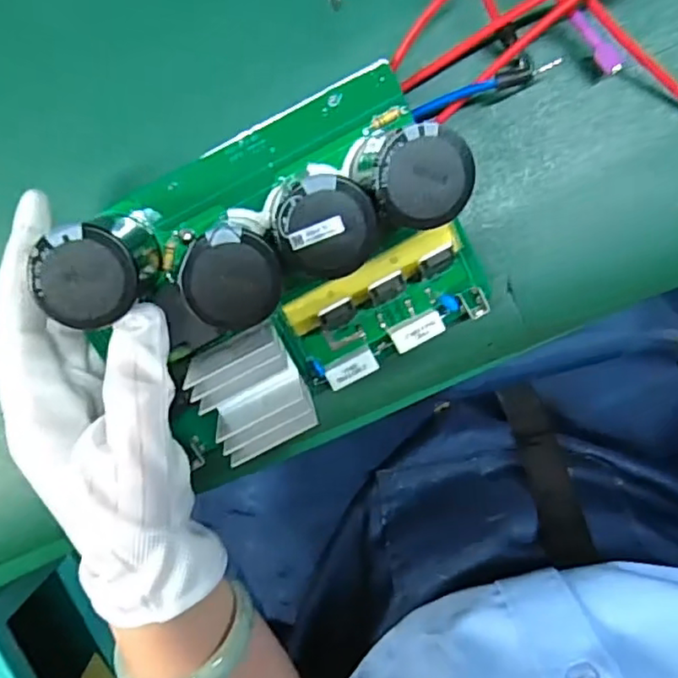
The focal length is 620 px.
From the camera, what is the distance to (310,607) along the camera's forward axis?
412 mm

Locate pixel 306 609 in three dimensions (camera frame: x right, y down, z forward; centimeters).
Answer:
(-2.1, 18.0, 41.2)

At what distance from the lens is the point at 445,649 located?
28.0 cm

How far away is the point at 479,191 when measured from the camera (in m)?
0.27

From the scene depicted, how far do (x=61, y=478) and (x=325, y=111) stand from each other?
17.5 centimetres

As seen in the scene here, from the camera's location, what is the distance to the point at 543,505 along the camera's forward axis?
0.37 meters

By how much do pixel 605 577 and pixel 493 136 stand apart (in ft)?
0.68

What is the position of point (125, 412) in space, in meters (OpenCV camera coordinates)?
(-0.078, 0.027, 0.223)

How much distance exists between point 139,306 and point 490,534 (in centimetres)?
24.5

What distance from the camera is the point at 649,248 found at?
274 mm

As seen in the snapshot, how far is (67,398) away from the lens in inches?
9.26

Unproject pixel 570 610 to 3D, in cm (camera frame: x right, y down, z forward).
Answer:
(10.2, 12.0, 27.4)

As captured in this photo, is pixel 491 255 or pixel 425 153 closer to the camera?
pixel 425 153

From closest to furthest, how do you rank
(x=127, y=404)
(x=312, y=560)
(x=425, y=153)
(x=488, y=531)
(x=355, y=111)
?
1. (x=425, y=153)
2. (x=127, y=404)
3. (x=355, y=111)
4. (x=488, y=531)
5. (x=312, y=560)

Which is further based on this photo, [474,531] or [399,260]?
[474,531]

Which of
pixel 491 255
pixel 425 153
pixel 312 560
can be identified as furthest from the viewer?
pixel 312 560

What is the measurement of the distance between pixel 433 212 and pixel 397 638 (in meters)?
0.23

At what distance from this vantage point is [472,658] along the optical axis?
27.2 centimetres

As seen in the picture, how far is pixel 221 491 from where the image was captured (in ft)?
1.37

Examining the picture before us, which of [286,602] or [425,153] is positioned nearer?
[425,153]

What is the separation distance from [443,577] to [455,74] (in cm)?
26.8

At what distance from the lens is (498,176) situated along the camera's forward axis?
0.27 meters

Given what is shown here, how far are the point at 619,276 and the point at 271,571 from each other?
0.31 meters
